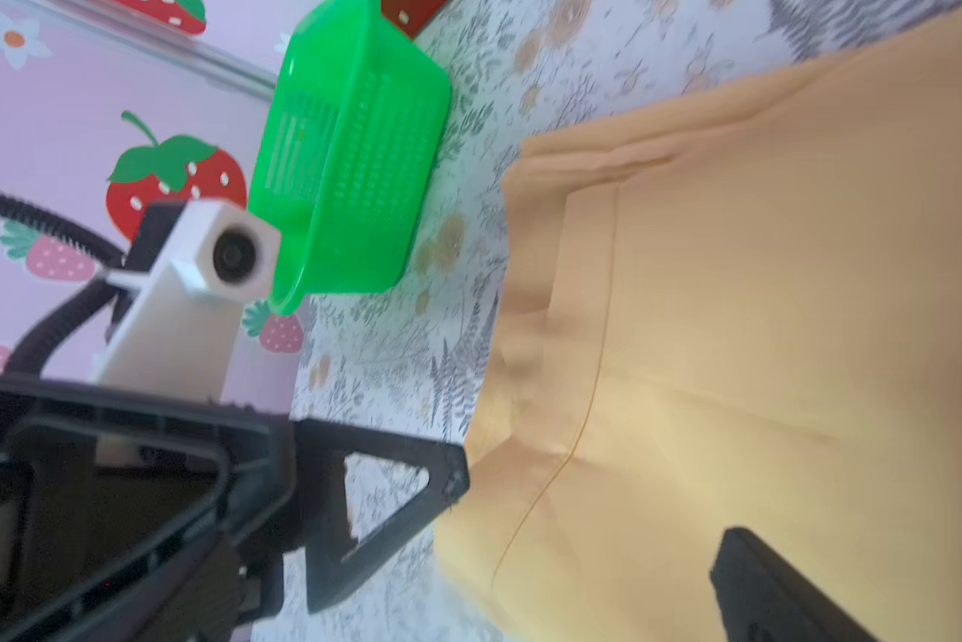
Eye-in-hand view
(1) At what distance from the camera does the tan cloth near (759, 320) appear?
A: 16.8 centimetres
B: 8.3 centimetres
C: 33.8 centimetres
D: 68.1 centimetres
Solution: A
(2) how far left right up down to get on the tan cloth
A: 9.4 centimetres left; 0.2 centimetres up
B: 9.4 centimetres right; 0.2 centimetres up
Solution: B
